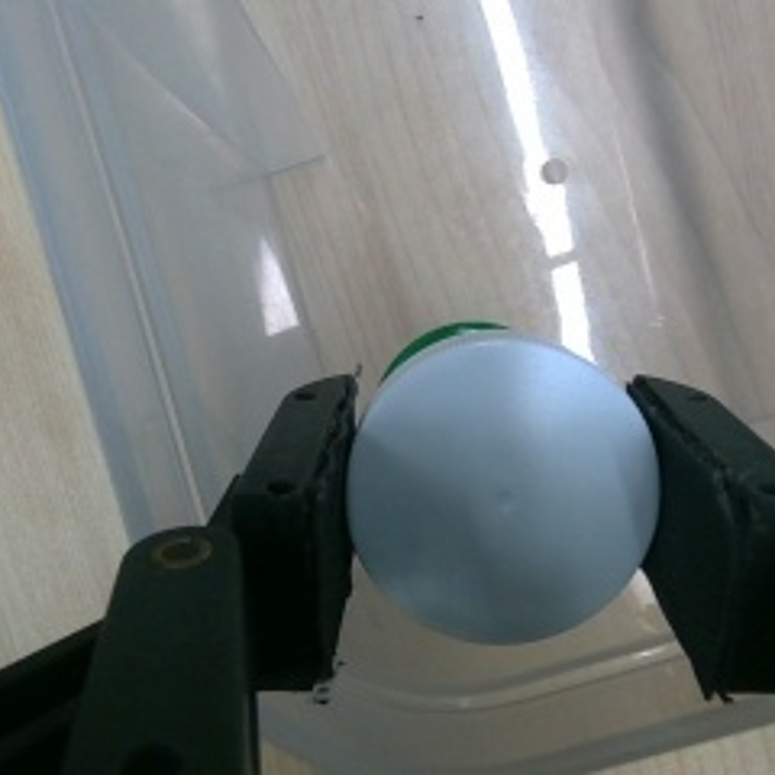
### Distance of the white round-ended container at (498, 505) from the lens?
0.085m.

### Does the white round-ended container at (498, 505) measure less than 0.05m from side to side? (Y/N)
Y.

